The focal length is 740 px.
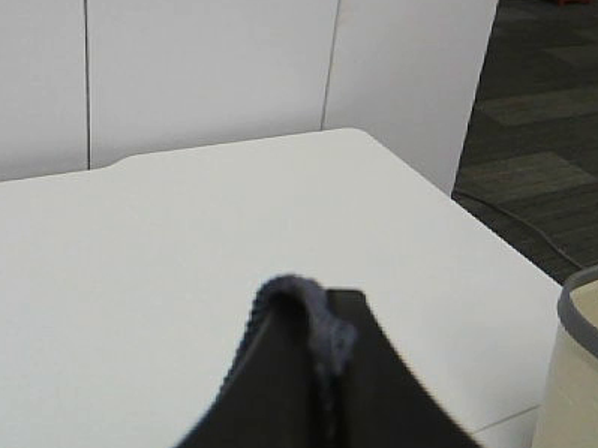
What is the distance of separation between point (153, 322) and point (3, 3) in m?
0.454

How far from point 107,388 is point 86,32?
51.0 cm

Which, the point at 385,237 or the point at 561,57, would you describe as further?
the point at 561,57

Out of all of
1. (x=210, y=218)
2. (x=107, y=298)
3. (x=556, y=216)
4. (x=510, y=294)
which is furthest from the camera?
(x=556, y=216)

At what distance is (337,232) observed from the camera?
0.983m

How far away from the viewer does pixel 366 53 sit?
50.50 inches

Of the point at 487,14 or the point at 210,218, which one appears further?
the point at 487,14

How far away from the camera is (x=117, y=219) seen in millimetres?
958

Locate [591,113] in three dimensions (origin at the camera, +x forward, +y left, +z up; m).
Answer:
(3.399, -1.361, 0.516)

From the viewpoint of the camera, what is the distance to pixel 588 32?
4.555 m

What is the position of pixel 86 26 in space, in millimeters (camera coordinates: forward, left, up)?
(989, 288, 268)

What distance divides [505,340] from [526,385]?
0.067 m

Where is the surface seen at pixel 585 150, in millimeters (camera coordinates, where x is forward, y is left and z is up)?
(3045, -1189, 305)

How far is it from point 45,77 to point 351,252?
1.557 ft

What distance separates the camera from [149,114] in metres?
1.109

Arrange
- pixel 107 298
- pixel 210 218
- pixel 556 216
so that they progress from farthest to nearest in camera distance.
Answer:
pixel 556 216 > pixel 210 218 > pixel 107 298

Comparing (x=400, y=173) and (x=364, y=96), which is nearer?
(x=400, y=173)

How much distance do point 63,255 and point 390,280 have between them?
0.388 m

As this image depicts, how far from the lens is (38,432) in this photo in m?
0.666

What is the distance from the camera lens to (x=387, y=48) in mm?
1306

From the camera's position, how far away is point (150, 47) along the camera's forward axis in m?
1.051

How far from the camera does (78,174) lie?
41.09 inches

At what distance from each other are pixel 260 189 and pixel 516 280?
14.58 inches
